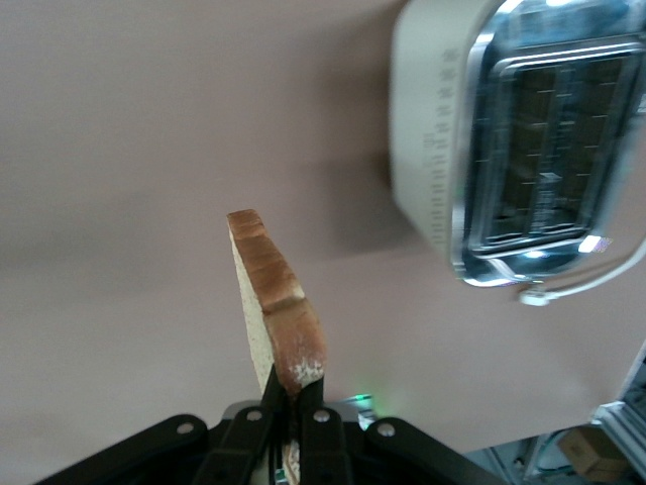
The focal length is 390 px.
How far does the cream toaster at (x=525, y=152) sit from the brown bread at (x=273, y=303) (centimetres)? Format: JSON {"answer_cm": 25.5}
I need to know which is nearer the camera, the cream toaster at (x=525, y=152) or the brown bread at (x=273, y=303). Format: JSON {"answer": "brown bread"}
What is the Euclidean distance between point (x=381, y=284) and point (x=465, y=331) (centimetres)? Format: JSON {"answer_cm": 20.1}
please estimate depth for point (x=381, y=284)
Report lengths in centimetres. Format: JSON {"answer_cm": 57.4}
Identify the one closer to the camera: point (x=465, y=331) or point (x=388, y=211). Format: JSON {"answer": "point (x=388, y=211)"}
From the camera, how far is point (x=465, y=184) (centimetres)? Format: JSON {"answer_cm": 30.9}
